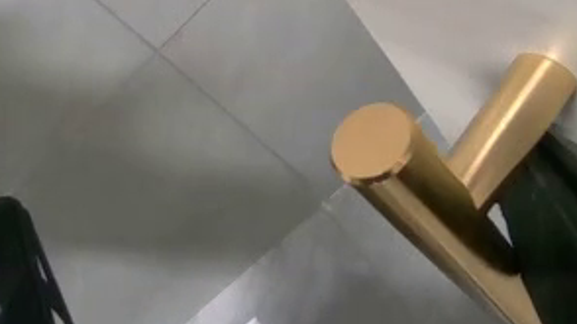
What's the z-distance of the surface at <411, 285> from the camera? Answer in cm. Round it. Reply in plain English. The surface at <411, 285> is at a depth of 84 centimetres.
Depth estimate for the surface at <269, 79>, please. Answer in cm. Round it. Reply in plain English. In camera coordinates, the surface at <269, 79> has a depth of 75 centimetres.
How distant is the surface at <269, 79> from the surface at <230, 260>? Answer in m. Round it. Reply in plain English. The Euclidean distance from the surface at <230, 260> to the surface at <269, 79> measures 0.30 metres.
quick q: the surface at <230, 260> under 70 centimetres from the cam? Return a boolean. false
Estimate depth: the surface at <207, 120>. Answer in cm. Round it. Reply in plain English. The surface at <207, 120> lies at roughly 75 centimetres from the camera.
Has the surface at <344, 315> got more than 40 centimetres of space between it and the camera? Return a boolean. true
